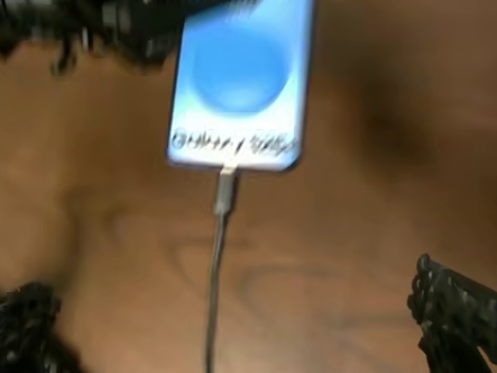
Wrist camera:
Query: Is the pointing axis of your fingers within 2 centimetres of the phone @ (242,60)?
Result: No.
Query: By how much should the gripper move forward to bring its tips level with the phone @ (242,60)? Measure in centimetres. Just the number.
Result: 14.1
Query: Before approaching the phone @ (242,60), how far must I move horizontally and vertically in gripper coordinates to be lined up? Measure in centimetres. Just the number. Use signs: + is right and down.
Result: [1.3, -4.2]
